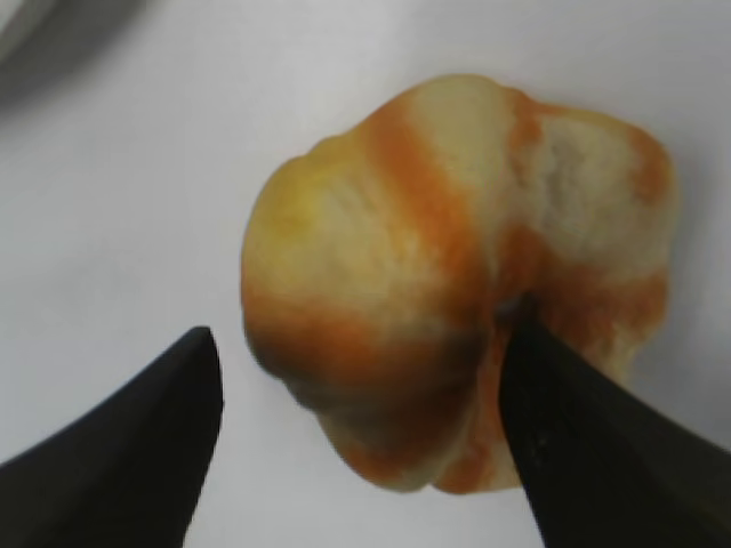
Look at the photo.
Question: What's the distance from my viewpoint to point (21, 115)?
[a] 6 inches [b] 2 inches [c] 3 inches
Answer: a

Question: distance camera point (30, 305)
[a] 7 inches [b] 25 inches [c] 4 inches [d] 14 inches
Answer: a

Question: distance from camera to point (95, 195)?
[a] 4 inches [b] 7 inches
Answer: b

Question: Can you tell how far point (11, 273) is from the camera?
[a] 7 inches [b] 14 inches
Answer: a

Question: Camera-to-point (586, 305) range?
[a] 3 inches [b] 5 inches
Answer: b

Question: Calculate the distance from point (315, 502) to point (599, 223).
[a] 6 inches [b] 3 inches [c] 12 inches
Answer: a

